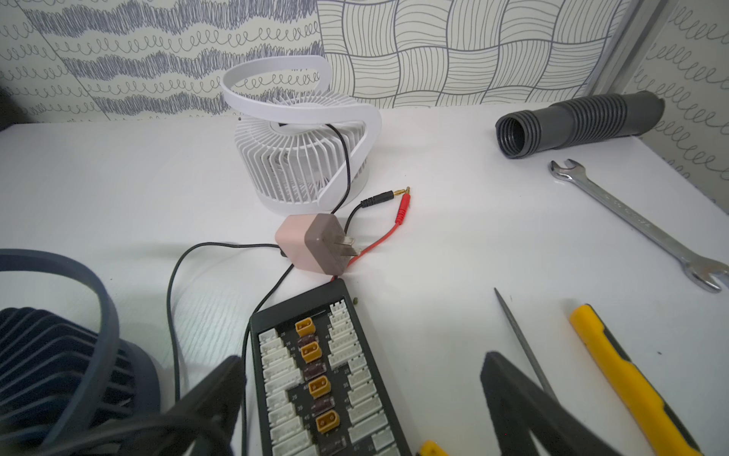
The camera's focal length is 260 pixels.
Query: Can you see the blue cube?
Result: No
Query: Could you figure out which of the point at (356,52) and the point at (620,220) is farther away?
Result: The point at (356,52)
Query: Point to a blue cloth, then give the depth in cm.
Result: Not in the image
Query: At which pixel can you see a ribbed black hose, and how far away, in cm?
Result: (575,122), 27 cm
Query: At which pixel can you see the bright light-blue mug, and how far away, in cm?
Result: Can't see any bright light-blue mug
Query: Less than 40 cm from the camera: is that where the wrench is?
Result: Yes
